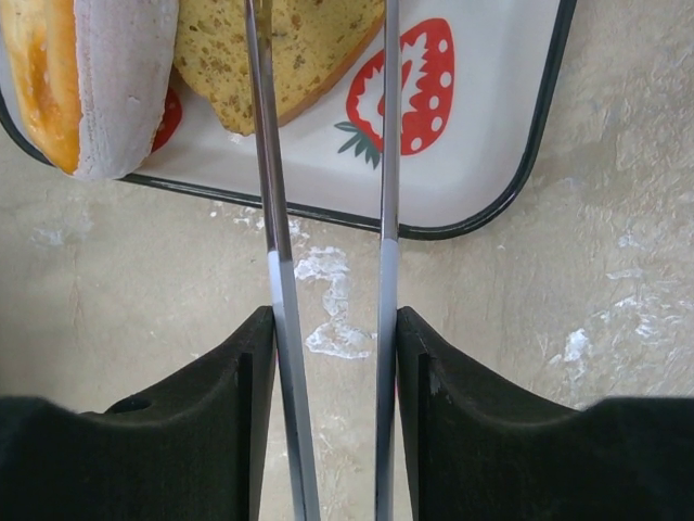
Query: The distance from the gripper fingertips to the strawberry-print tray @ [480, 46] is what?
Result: around 0.13 m
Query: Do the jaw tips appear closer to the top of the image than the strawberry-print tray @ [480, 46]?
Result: no
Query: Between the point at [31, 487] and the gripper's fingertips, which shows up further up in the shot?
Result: the gripper's fingertips
